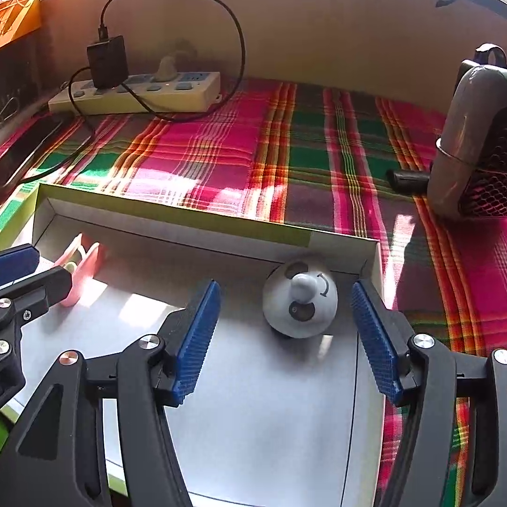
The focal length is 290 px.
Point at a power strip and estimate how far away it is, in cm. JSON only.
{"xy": [190, 92], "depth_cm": 29.2}
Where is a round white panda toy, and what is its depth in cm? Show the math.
Pixel: (299, 301)
Edges: (263, 306), (336, 291)
Apparent span = sqrt((336 - 263)**2 + (306 - 291)**2) = 75 px
Real span ~ 3.9 cm
Distance = focal length * real span / apparent span = 290 * 3.9 / 75 = 15.1 cm
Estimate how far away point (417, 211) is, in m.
0.22
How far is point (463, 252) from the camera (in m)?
0.20
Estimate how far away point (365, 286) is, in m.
0.10
